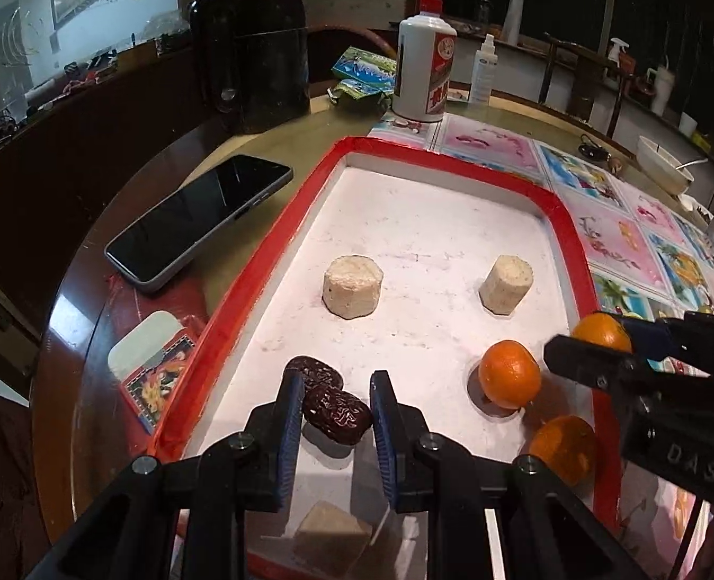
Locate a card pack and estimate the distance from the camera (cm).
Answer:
[160,386], 15.0 cm

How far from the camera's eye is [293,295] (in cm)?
18.5

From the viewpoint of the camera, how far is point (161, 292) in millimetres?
193

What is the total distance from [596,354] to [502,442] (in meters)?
0.064

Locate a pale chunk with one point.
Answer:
[332, 537]

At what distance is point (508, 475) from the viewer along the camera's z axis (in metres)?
0.067

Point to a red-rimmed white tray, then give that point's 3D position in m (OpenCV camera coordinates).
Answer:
[255, 301], at (-0.053, 0.006, 0.167)

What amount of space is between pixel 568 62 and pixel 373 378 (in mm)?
1593

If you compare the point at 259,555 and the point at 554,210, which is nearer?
the point at 259,555

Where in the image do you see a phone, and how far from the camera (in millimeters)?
(197,222), 218 millimeters

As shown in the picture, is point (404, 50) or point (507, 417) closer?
point (507, 417)

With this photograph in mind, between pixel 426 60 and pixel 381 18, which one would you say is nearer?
pixel 426 60

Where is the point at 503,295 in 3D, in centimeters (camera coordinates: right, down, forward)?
(8.4, 0.3, 17.5)

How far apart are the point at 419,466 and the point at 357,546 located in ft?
0.231

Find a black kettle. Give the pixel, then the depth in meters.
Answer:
[255,58], 0.352 meters

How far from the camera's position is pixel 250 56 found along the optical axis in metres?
0.347

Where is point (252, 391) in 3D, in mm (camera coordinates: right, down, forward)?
(-50, 49, 146)

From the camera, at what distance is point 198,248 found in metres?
0.205

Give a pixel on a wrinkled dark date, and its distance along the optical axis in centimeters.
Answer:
(337, 415), 11.4 centimeters

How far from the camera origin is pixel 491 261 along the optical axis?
217mm

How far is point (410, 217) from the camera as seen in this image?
240mm

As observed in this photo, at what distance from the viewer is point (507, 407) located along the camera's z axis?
13.4cm

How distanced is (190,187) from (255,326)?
16.4 cm
